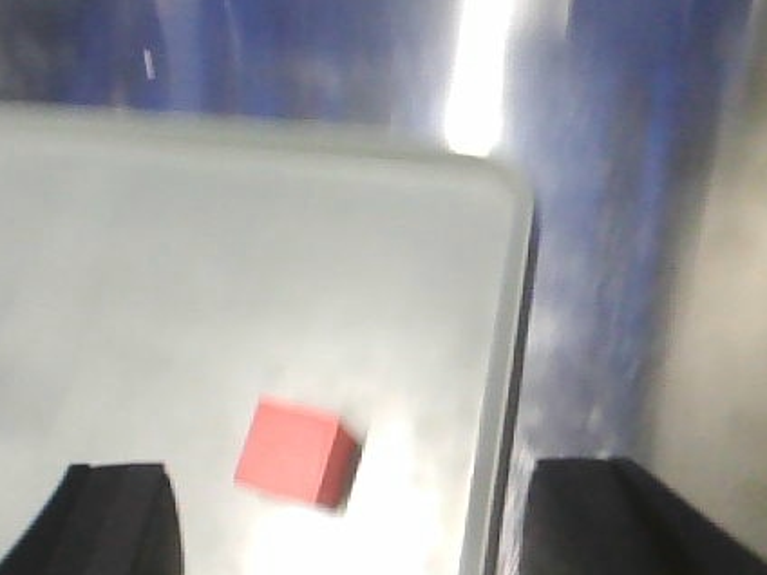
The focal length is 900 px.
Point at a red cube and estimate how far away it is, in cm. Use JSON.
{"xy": [299, 454], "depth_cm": 34.2}
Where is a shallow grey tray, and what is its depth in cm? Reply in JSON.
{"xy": [149, 273], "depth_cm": 42.7}
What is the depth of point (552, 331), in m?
0.378
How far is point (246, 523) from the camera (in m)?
0.376
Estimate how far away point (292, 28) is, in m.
0.467
